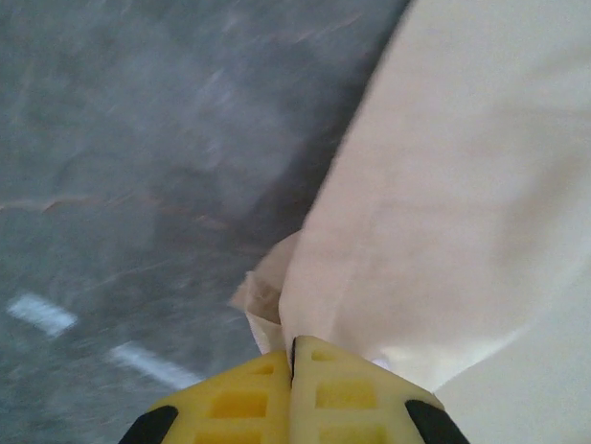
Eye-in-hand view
the tabletop seen at (x=129, y=133) depth estimate - 6.0 in
3D dist the tabletop seen at (x=129, y=133) to the point at (x=209, y=359) - 4.0 in
distance from camera to the point at (x=56, y=368) - 5.9 in
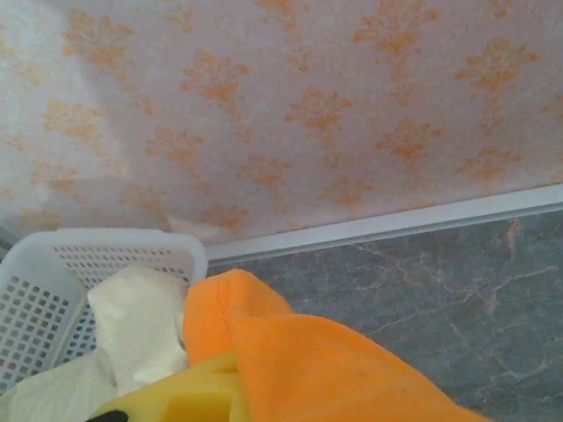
the basket seen at (x=3, y=338) depth estimate - 18.6 in
3D dist the patterned wall seen at (x=274, y=68) to the basket seen at (x=3, y=338) - 16.2 in
distance from camera to the patterned wall seen at (x=274, y=68) - 13.6 in
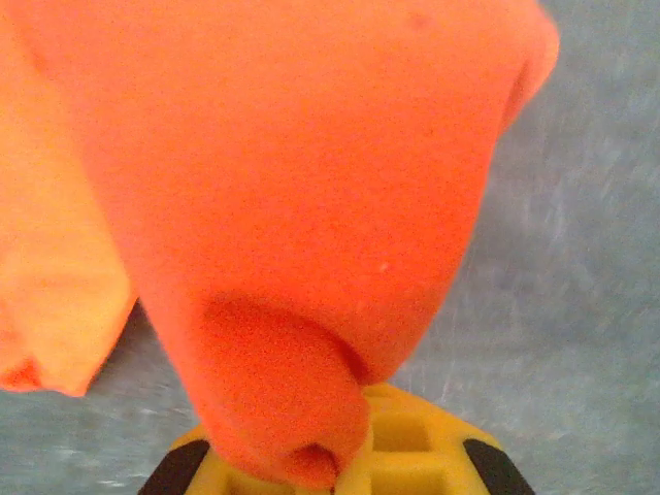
the point at (x=529, y=230) depth estimate - 7.8 in
3D dist the point at (x=529, y=230) to the point at (x=420, y=353) - 3.2 in
distance from camera to the point at (x=81, y=348) - 6.7 in
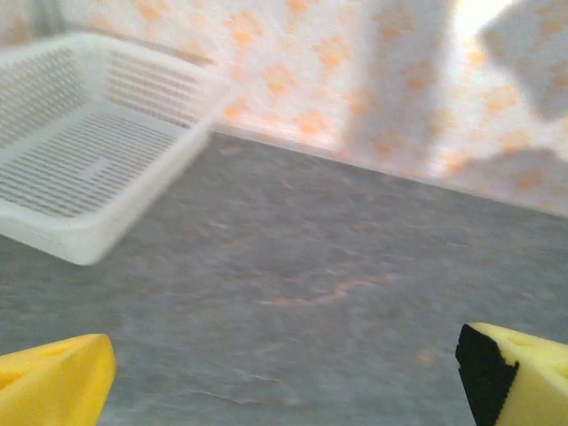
the point at (x=52, y=403) depth estimate - 2.8 in
3D dist the point at (x=484, y=384) to the point at (x=52, y=403) - 3.8 in
distance from camera to the point at (x=332, y=232) - 18.8 in
